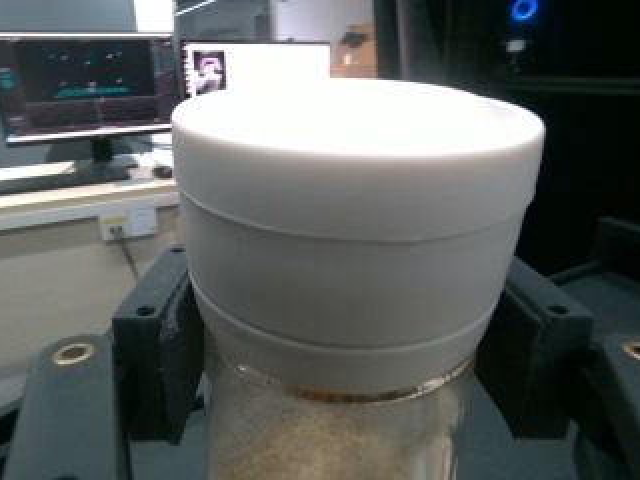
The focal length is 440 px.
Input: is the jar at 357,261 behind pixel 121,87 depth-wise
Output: no
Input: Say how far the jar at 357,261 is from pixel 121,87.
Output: about 171.1 centimeters
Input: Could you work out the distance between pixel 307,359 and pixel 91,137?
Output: about 170.5 centimeters
